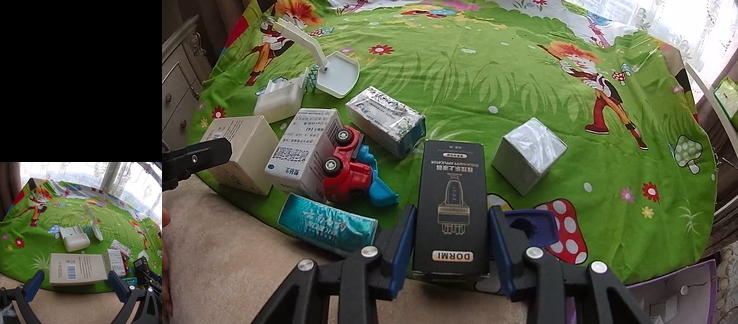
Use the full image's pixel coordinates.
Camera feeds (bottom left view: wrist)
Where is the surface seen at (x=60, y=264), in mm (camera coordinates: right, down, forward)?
(-31, 32, 110)

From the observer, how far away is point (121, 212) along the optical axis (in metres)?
0.471

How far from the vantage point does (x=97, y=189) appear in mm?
485

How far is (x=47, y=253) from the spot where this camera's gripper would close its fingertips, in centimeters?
8.8

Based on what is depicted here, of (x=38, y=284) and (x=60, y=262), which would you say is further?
(x=60, y=262)

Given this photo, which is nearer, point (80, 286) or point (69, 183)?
point (80, 286)

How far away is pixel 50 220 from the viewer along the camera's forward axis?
0.244 metres

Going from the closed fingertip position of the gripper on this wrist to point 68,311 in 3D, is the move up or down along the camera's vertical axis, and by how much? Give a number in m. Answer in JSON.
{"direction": "down", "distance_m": 0.057}

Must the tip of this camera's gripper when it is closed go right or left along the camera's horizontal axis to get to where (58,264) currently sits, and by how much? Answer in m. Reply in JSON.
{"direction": "left", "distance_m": 0.025}

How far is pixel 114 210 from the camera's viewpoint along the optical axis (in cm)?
45.0

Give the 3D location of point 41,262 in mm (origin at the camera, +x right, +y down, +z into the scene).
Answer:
(-90, 45, 156)

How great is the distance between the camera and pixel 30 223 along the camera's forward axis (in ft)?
0.694

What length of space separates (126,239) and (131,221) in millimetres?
250

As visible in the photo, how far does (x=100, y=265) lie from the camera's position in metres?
0.125

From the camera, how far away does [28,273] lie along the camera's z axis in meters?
0.130

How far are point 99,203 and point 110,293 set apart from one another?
0.499 metres

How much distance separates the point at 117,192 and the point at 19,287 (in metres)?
0.743

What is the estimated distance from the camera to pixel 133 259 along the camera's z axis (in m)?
0.230

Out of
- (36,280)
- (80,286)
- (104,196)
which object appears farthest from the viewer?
(104,196)

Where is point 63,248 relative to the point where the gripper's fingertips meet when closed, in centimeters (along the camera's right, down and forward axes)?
(-3.6, -2.9, 6.2)

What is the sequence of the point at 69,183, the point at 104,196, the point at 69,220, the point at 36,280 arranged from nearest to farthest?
the point at 36,280
the point at 69,220
the point at 69,183
the point at 104,196

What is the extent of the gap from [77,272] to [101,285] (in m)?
0.090

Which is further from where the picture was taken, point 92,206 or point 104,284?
point 92,206

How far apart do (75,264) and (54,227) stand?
155mm

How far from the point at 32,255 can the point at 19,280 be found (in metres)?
0.073

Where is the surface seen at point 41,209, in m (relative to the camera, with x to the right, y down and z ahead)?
(-0.165, -0.146, 0.270)

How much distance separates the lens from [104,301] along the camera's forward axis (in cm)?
10.5
